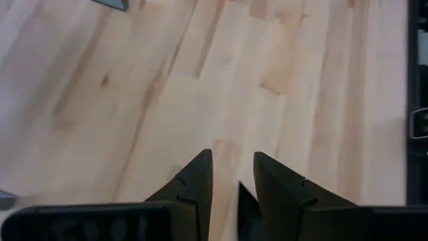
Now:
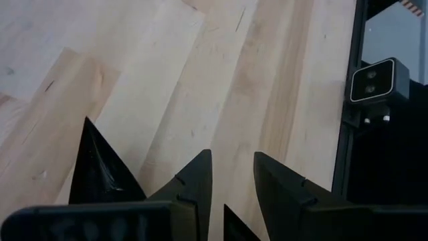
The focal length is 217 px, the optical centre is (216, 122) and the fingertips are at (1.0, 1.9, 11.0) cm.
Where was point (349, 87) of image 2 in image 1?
[409, 125]
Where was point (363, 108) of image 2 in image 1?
[426, 143]
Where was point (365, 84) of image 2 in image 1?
[423, 124]
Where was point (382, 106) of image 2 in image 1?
out of view
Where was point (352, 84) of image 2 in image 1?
[411, 123]
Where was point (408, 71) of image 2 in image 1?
out of view
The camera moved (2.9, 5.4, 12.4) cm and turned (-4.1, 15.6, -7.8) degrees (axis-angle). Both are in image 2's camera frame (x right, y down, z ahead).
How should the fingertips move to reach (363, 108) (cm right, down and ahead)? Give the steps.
Match in image 1: (426, 143)
Lens distortion: small
Without the rotation = (426, 143) rotated by (4.1, -15.6, 7.8) degrees = (330, 144)
Shift in y = 144 - 108 = 36 px
Pixels from centre = 144 - 122 = 22 px
Depth = (focal length * move down - pixels from centre * move ahead) / shift = (217 * 5.4 - 22 * 12.4) / 36 = (1171.8 - 272.8) / 36 = 899 / 36 = 25.0 cm
Right of the camera: about 17.2 cm
Down from the camera: about -1.7 cm
Offset = (right, down, depth) - fingertips = (17.2, -1.7, 25.0) - (1.0, 1.9, 11.0) = (16.2, -3.6, 14.0) cm
Would closing now pinch that exact spot? no
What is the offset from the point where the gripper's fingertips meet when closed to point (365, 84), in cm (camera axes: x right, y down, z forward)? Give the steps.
Match in image 1: (423, 124)
Lens distortion: small
Without the rotation = (423, 124) rotated by (4.1, -15.6, 7.8) degrees = (331, 129)
Shift in y = 129 - 84 = 45 px
Pixels from centre = 129 - 122 = 7 px
Depth = (focal length * move down - pixels from centre * move ahead) / shift = (217 * 5.4 - 7 * 12.4) / 45 = (1171.8 - 86.8) / 45 = 1085 / 45 = 24.1 cm
Right of the camera: about 16.8 cm
Down from the camera: about -4.4 cm
Offset = (right, down, depth) - fingertips = (16.8, -4.4, 24.1) - (1.0, 1.9, 11.0) = (15.8, -6.3, 13.1) cm
Would closing now pinch that exact spot? no
